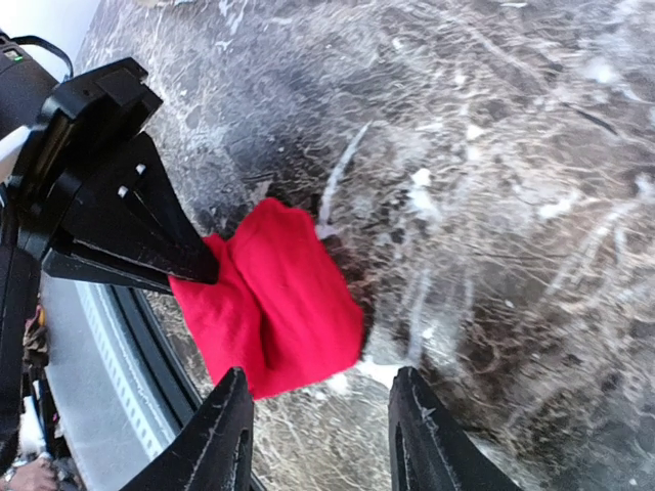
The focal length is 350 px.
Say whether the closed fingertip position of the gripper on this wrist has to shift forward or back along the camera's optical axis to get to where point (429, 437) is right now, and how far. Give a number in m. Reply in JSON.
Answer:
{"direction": "back", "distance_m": 0.031}

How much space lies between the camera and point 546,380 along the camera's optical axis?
91mm

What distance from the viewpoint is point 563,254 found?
0.295 ft

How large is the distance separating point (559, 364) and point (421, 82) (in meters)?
0.110

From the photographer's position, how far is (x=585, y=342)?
0.276ft

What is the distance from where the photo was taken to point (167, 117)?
0.735 feet

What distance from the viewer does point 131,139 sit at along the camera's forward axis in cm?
13.6

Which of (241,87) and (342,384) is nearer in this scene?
(342,384)

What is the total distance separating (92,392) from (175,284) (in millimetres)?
306

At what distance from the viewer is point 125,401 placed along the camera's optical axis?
26.3cm

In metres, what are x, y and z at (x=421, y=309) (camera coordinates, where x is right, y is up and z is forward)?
(0.036, -0.022, 0.118)

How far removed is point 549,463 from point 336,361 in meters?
0.091

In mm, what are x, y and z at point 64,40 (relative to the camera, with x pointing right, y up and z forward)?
(-467, 382, 454)

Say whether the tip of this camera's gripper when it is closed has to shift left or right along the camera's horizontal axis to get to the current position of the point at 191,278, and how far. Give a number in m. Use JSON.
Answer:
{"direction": "left", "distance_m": 0.057}

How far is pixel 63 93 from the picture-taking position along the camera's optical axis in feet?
0.265

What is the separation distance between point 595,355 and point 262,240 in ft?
0.441

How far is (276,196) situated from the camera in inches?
6.25

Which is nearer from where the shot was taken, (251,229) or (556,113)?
(556,113)

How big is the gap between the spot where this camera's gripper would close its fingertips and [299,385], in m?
0.070

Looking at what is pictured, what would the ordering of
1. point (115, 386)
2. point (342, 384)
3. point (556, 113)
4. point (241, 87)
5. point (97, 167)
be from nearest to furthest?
1. point (556, 113)
2. point (97, 167)
3. point (342, 384)
4. point (241, 87)
5. point (115, 386)

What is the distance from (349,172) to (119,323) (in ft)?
0.813

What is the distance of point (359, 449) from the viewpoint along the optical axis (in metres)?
0.131

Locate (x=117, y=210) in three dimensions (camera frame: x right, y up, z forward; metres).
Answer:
(-0.074, 0.013, 0.115)

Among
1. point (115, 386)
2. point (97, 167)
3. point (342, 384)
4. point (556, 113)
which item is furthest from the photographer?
point (115, 386)

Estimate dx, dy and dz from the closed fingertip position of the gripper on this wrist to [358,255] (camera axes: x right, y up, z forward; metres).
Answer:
(0.015, 0.027, 0.053)

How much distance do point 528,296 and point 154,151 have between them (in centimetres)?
16.5

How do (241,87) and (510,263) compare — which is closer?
(510,263)
